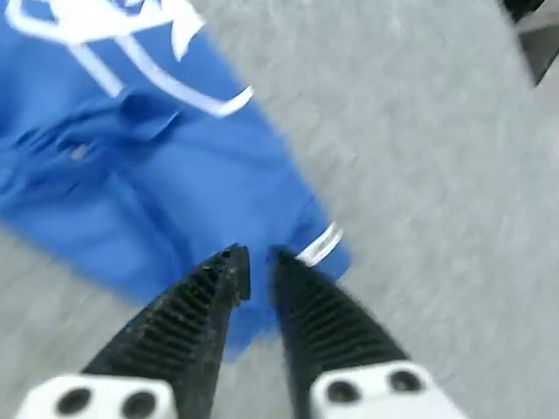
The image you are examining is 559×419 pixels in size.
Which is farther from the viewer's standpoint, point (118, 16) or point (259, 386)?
point (259, 386)

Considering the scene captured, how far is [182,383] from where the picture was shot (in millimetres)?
80

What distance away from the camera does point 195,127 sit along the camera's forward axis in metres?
0.198

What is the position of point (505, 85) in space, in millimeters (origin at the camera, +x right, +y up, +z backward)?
(191, 98, -330)

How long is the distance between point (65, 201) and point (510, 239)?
357 millimetres

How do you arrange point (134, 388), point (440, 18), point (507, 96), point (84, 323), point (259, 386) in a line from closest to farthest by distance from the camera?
point (134, 388) < point (84, 323) < point (259, 386) < point (440, 18) < point (507, 96)

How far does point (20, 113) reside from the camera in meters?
0.165

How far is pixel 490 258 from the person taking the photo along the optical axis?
347 millimetres

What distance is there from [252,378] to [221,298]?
15.7cm

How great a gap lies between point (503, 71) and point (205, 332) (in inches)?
13.31

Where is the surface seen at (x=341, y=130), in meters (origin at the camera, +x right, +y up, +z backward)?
(0.043, 0.048, -0.255)

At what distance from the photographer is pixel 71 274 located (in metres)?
0.192

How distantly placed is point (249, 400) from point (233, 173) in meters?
0.143

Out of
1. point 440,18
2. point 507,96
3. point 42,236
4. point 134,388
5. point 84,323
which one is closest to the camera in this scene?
point 134,388

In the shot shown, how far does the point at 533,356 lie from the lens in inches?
15.79

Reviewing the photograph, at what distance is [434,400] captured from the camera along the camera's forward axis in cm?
7.4

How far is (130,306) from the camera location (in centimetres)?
20.6

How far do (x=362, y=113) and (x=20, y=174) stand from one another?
195 millimetres

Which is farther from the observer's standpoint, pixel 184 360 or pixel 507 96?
pixel 507 96

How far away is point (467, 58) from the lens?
30.3cm

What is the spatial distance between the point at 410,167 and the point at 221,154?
0.505ft

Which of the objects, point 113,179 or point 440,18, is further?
point 440,18

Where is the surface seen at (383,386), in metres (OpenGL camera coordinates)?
(0.021, -0.035, -0.076)
